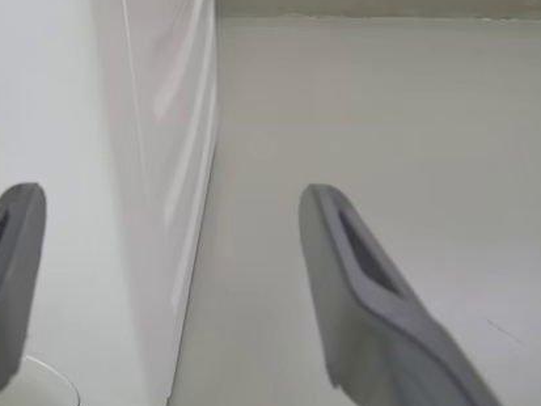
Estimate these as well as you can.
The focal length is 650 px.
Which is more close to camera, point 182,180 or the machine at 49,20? The machine at 49,20
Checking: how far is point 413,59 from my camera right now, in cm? 101.1 cm
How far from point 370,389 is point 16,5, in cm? 23.2 cm
